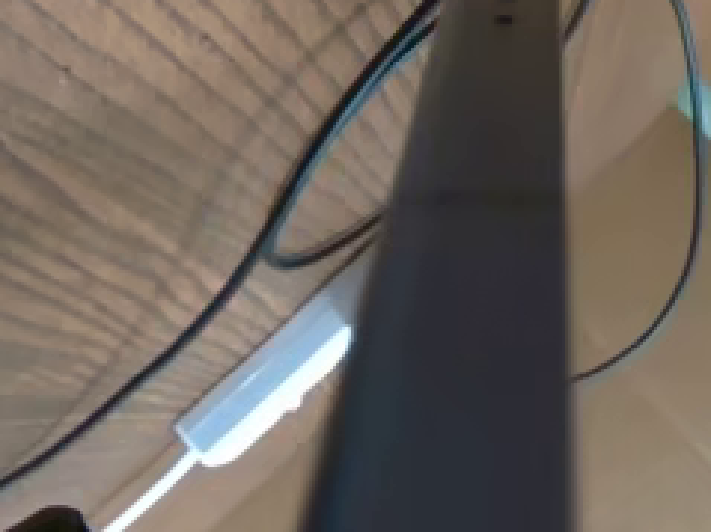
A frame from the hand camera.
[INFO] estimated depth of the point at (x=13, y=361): 0.308 m
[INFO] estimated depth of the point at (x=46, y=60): 0.202 m
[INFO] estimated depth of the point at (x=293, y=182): 0.347 m
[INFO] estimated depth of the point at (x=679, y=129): 0.894 m
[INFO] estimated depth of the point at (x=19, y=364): 0.313 m
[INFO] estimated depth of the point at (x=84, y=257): 0.287 m
